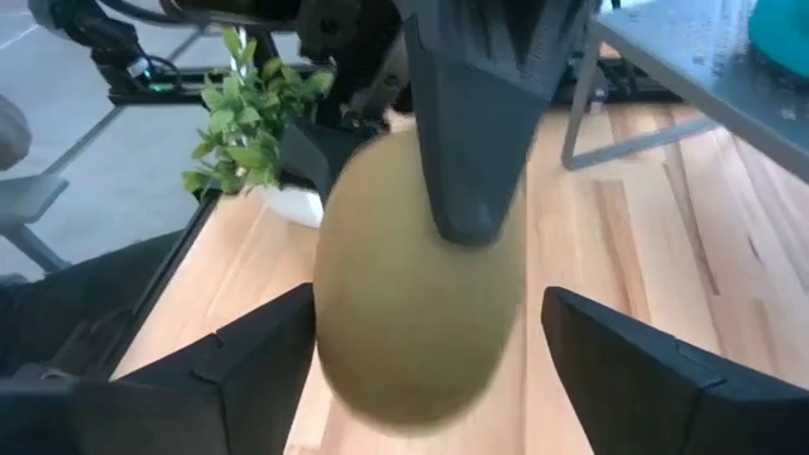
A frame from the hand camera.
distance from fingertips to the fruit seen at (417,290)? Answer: 2.8 centimeters
